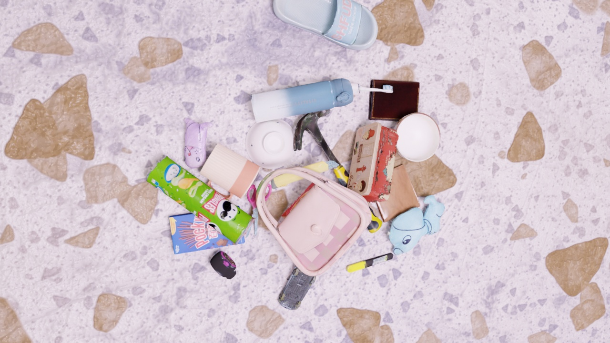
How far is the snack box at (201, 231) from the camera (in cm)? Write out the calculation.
Edge pixels: (174, 253), (234, 243)
Actual size across the view ≈ 13.6 cm
Size in pixels = √((234 − 174)² + (253 − 243)²) = 61 px
Focal length ≈ 440 px
Distance = focal length × actual size / size in pixels = 440 × 13.6 / 61 = 98.1 cm
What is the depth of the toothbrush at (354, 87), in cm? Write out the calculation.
Edge pixels: (297, 85), (392, 87)
Actual size across the view ≈ 21.7 cm
Size in pixels = √((392 − 297)² + (87 − 85)²) = 95 px
Distance = focal length × actual size / size in pixels = 440 × 21.7 / 95 = 100.5 cm
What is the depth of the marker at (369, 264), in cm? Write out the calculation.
Edge pixels: (346, 269), (393, 255)
Actual size across the view ≈ 12.0 cm
Size in pixels = √((393 − 346)² + (269 − 255)²) = 49 px
Distance = focal length × actual size / size in pixels = 440 × 12.0 / 49 = 107.8 cm
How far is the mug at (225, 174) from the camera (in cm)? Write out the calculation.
Edge pixels: (207, 158), (252, 184)
Actual size across the view ≈ 11.3 cm
Size in pixels = √((252 − 207)² + (184 − 158)²) = 52 px
Distance = focal length × actual size / size in pixels = 440 × 11.3 / 52 = 95.6 cm
